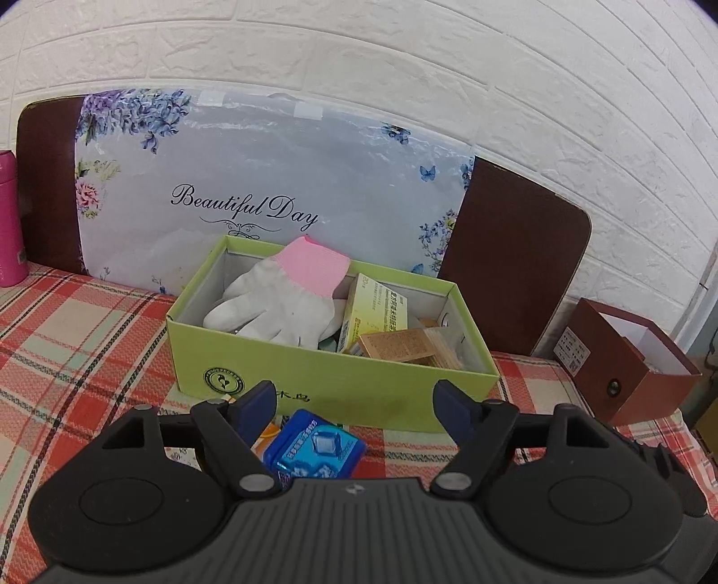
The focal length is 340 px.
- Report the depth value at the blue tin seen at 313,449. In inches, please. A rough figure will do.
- 8 in
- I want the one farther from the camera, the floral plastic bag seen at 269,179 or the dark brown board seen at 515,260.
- The dark brown board
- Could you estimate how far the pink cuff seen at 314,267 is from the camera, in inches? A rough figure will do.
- 13 in
